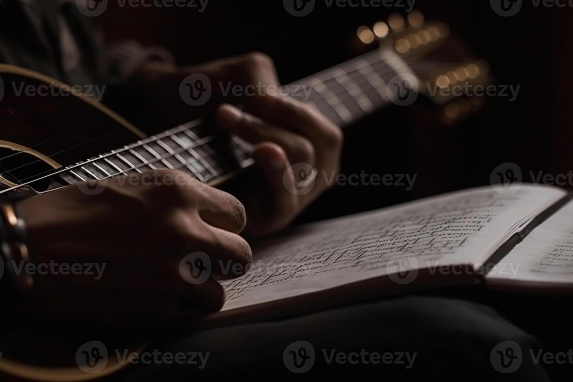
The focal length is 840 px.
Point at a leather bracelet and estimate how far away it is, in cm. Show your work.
Pixel: (13, 246)
Edges: (1, 199), (24, 298)
Size in pixels = sqrt((24 - 1)**2 + (298 - 199)**2) = 102 px
Actual size ~ 5.7 cm
Depth = focal length * actual size / size in pixels = 840 * 5.7 / 102 = 46.9 cm
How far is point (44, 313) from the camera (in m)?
0.49
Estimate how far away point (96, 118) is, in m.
0.65
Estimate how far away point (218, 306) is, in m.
0.53
